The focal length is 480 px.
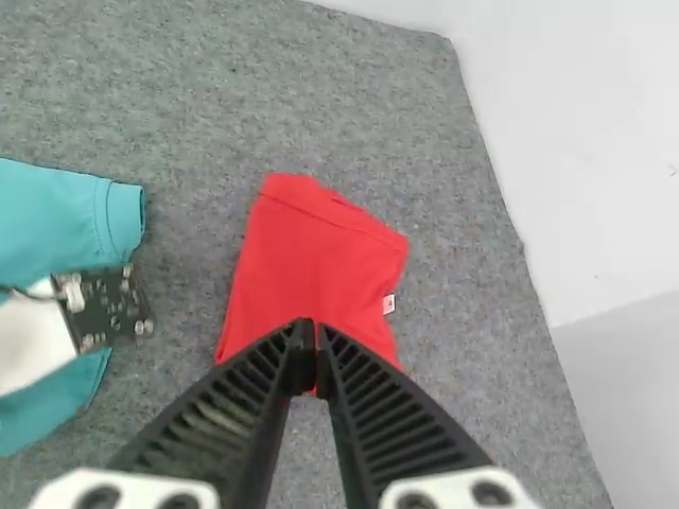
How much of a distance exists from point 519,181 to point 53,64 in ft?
1.673

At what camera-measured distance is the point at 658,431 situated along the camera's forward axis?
1.604 ft

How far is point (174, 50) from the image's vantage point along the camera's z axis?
445mm

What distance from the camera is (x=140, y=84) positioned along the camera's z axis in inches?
16.32

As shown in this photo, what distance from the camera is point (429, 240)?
50.7 cm

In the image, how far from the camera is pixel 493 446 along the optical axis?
0.440 metres

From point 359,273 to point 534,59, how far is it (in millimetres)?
364

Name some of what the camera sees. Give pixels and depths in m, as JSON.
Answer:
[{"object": "grey bench", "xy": [266, 95], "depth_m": 0.476}, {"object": "folded red shirt", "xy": [319, 260], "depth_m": 0.406}, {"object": "teal shirt", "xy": [53, 223], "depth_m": 0.335}]

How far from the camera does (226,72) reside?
46.3 cm

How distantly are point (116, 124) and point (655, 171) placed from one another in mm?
497

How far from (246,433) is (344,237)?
0.342m

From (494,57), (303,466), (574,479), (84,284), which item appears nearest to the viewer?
(84,284)

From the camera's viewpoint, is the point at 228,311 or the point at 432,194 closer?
the point at 228,311

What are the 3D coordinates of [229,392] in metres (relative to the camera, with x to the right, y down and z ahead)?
(-0.022, 0.029, 0.099)

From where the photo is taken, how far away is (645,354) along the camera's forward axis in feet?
1.627

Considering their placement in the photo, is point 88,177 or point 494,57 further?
point 494,57

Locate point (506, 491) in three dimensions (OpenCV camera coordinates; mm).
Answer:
(26, 37, 74)

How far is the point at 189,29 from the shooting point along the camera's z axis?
1.518 feet
